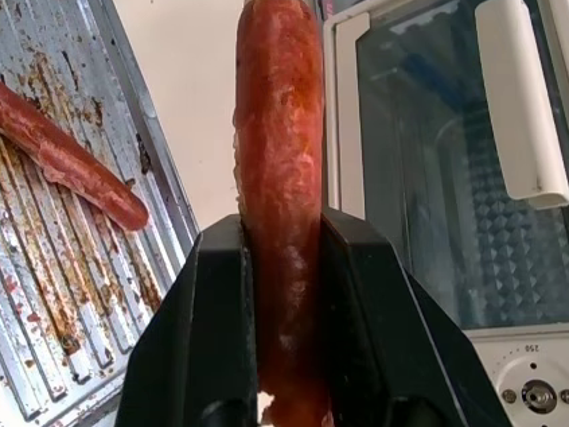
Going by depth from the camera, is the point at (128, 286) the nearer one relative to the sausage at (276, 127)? No.
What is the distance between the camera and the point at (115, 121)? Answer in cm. 25.9
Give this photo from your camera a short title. Gripping a Sausage by the Oven
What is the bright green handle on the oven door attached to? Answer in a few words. The handle is white, not green.
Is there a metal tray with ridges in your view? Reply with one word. Yes
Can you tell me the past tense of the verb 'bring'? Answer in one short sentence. The past tense of 'bring' is 'brought'.
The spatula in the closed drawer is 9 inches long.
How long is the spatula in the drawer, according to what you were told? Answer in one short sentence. The spatula is 9 inches long.
